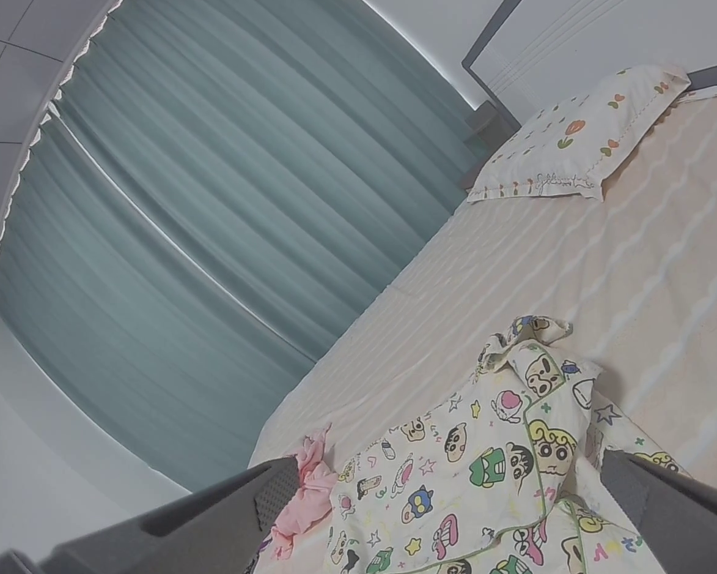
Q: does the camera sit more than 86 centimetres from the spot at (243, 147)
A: yes
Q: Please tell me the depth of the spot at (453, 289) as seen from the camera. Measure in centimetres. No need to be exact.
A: ~74 centimetres
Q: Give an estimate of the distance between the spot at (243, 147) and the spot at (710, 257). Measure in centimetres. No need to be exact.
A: ~185 centimetres
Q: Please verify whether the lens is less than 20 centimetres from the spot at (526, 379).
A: no
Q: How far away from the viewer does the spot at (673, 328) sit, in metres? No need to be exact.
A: ~0.20 metres
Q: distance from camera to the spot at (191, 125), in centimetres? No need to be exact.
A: ~158 centimetres
